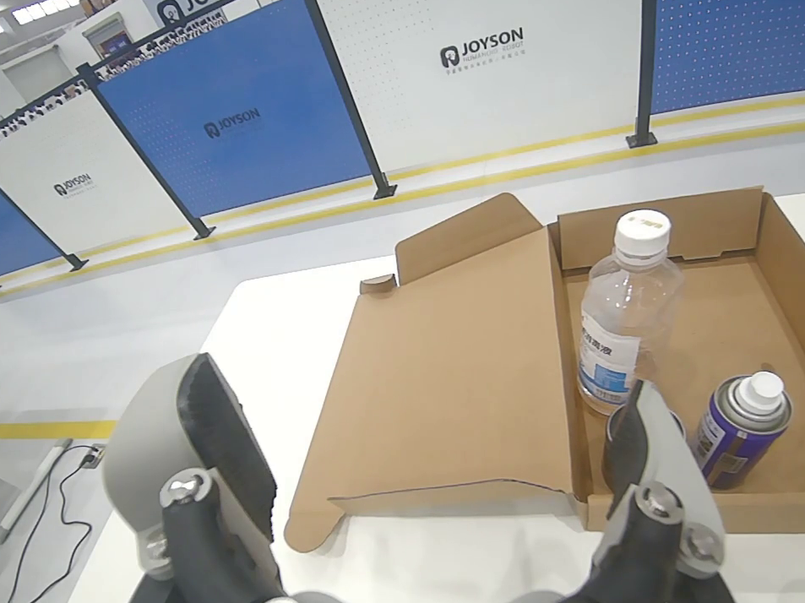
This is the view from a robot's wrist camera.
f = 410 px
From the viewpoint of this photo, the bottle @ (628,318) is 26.3 centimetres away.
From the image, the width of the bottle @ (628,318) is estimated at 5.7 centimetres.
